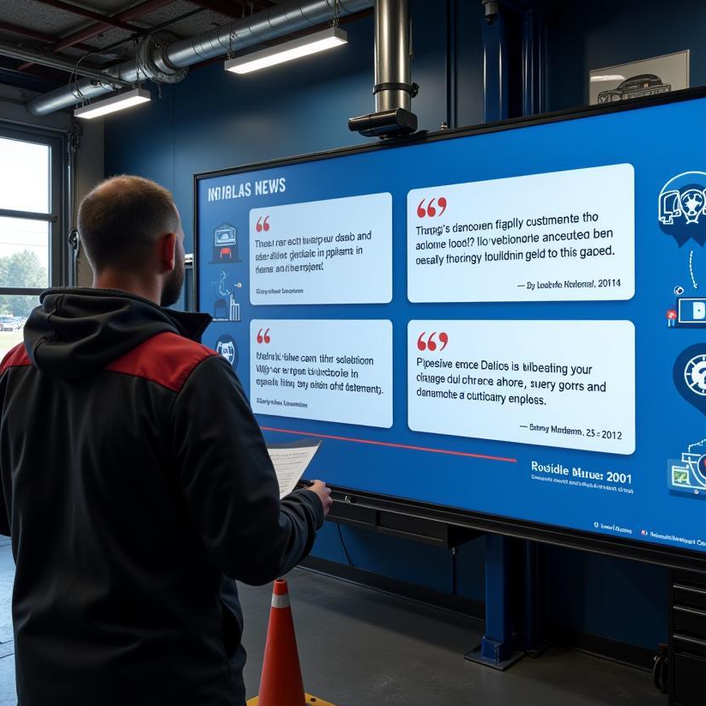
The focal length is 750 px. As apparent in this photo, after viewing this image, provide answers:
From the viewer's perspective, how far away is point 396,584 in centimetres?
406

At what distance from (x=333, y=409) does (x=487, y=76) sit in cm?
167

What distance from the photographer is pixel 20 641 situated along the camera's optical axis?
125 cm

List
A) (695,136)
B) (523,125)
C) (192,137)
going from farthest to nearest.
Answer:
(192,137)
(523,125)
(695,136)

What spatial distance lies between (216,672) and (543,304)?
1.70 metres

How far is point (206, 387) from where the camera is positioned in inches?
45.4

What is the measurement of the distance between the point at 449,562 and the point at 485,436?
4.55ft

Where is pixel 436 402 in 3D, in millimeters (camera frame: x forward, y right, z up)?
(2795, 313, -186)

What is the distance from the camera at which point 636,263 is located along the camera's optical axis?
2294 millimetres

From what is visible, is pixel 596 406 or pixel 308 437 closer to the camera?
pixel 596 406

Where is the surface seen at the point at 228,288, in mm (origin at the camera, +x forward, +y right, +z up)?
(3527, -583, 303)

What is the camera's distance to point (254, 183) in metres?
3.39

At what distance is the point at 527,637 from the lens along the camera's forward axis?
3.33 m

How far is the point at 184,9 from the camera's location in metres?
4.89

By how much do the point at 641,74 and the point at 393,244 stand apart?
138 centimetres

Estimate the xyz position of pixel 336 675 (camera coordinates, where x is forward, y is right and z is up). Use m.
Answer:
(3.15, -0.07, -1.35)

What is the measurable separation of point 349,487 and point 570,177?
149cm

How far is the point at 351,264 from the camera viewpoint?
3029 millimetres

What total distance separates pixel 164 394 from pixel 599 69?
2.90 meters

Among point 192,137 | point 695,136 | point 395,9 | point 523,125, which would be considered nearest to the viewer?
point 695,136

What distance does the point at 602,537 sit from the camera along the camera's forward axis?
2.36m

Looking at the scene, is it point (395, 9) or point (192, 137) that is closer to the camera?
point (395, 9)

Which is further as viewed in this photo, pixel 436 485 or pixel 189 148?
pixel 189 148
